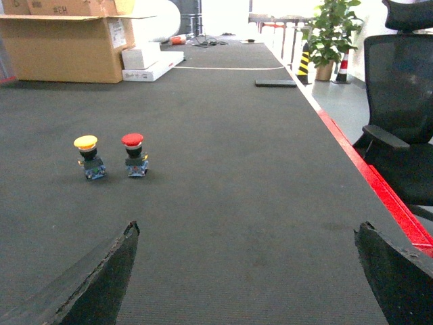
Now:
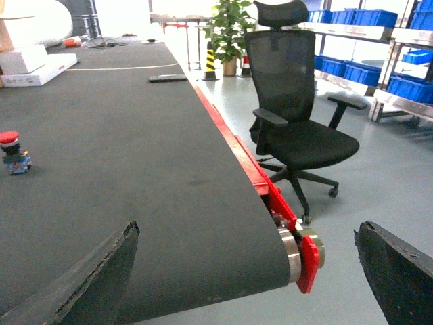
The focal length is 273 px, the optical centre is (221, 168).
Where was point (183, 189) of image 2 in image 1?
[316, 233]
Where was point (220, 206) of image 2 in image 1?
hidden
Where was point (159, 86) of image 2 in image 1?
[267, 91]
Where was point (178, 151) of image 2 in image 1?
[301, 176]
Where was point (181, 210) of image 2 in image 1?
[320, 265]
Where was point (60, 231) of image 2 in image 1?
[181, 263]
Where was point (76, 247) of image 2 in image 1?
[199, 290]
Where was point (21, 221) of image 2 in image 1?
[141, 239]
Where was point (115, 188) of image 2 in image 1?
[235, 215]
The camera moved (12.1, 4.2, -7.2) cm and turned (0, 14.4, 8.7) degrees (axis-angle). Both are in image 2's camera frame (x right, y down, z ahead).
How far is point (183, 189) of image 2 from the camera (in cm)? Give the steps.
In image 1: (316, 233)
Lens distortion: small
Without the rotation = (316, 233) rotated by (0, -14.4, -8.7) degrees = (252, 220)
Shift in x = 252 - 183 = 69 px
Pixels from centre = 252 - 221 = 31 px
Depth = (focal length * move right - pixels from centre * move ahead) / shift = (273 * 12.1 - 31 * (-7.2)) / 69 = (3303.3 - (-223.2)) / 69 = 3526.5 / 69 = 51.1 cm
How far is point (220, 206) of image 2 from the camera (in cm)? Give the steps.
In image 1: hidden, so can't triangulate
Estimated depth: about 46.1 cm
